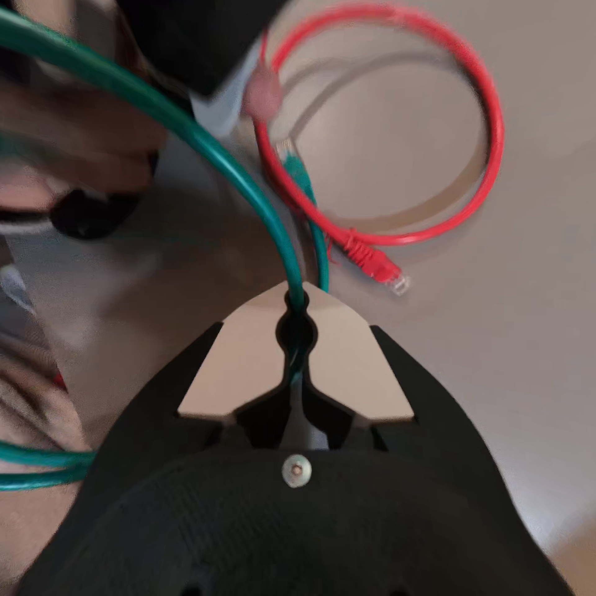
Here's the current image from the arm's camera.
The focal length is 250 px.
Looking at this photo, what's the depth of pixel (98, 517)?
(A) 2 centimetres
(B) 5 centimetres
(B)
How far does pixel (98, 517) sit from pixel (577, 62)?
(A) 30 centimetres
(B) 21 centimetres
(A)
Nearer to camera: pixel (577, 62), or pixel (91, 121)?
(A) pixel (577, 62)
(B) pixel (91, 121)
(B)
Say the depth of pixel (60, 300).
(A) 4 centimetres
(B) 8 centimetres
(C) 16 centimetres
(C)
Looking at this photo, what's the depth of pixel (82, 410)?
(A) 24 centimetres
(B) 15 centimetres
(C) 37 centimetres
(D) 58 centimetres
(B)
